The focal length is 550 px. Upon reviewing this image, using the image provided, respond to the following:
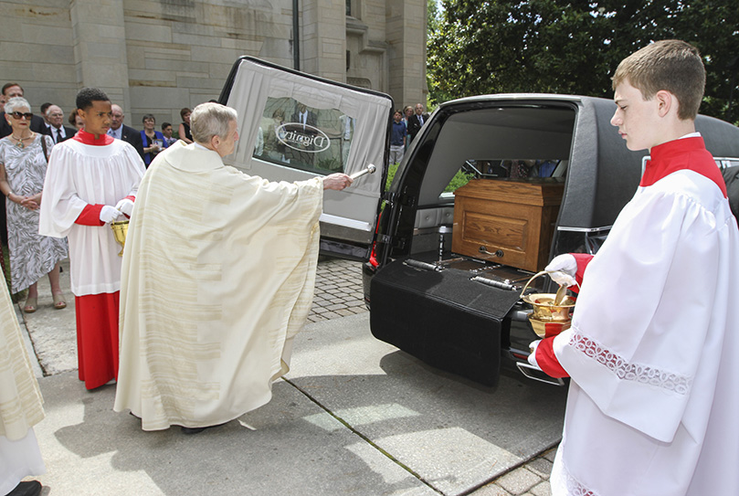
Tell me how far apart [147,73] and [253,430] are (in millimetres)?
11232

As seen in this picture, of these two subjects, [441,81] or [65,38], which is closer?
[65,38]

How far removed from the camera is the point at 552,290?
310 centimetres

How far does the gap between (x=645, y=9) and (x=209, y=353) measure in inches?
696

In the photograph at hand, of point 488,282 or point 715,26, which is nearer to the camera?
point 488,282

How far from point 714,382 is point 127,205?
339 cm

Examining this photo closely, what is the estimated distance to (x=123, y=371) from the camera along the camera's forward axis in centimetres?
317

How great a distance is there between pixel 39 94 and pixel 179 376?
414 inches

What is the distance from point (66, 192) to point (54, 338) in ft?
5.75

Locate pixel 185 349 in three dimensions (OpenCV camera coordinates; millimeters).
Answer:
(-1033, 571, 3098)

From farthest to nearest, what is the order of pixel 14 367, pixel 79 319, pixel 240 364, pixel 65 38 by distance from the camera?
pixel 65 38
pixel 79 319
pixel 240 364
pixel 14 367

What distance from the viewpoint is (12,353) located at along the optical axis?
2484mm

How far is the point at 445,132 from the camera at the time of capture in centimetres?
428

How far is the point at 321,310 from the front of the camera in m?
5.68

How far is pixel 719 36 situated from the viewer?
1520cm

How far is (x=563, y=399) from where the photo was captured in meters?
3.70

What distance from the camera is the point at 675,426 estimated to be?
4.87 feet

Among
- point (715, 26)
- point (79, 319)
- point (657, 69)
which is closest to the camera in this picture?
point (657, 69)

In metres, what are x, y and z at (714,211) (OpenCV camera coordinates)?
(0.96, -0.10, 1.53)

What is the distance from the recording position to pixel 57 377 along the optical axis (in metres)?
4.04

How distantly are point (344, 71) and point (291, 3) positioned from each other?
7.03 feet

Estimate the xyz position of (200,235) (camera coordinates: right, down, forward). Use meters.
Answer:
(-0.93, -0.07, 3.02)

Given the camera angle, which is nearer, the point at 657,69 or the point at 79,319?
the point at 657,69
